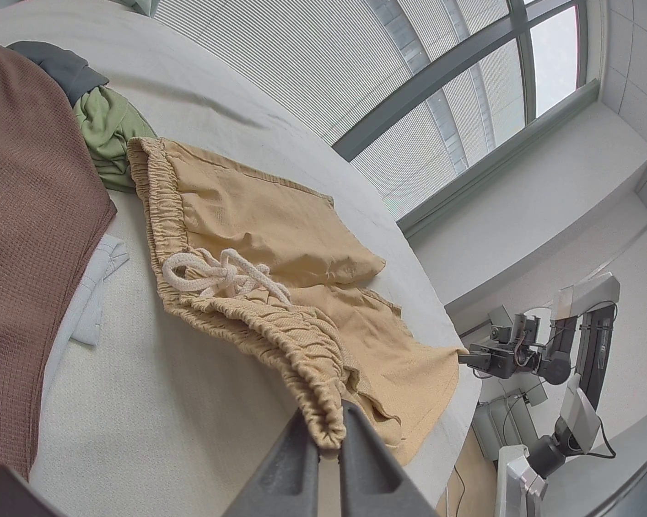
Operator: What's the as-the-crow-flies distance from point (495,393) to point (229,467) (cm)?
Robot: 294.6 cm.
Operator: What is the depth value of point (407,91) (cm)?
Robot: 123.7 cm.
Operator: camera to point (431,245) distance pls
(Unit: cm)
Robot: 209.1 cm.
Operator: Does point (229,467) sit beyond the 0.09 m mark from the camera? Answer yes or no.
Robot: Yes.
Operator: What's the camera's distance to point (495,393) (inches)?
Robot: 76.3 in.
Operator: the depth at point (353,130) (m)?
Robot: 1.410 m.
